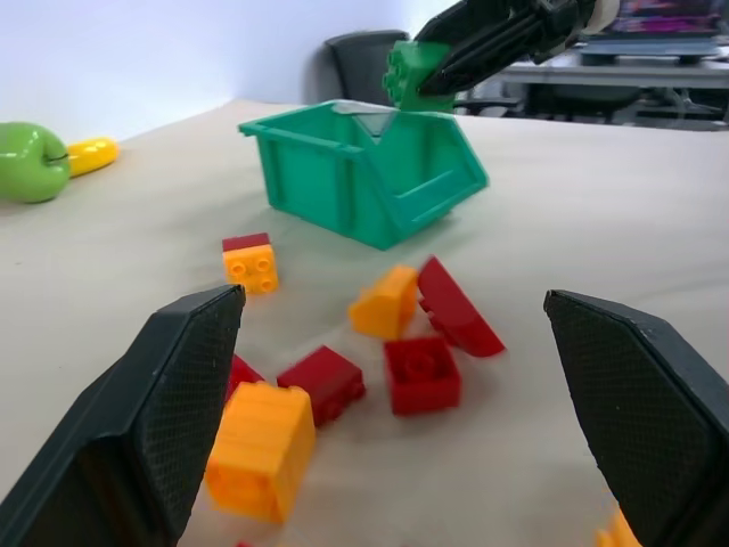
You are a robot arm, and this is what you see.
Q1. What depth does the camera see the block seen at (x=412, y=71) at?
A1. ~27.5 cm.

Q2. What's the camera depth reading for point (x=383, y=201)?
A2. ~32.7 cm.

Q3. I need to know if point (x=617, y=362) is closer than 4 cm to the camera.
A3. No.

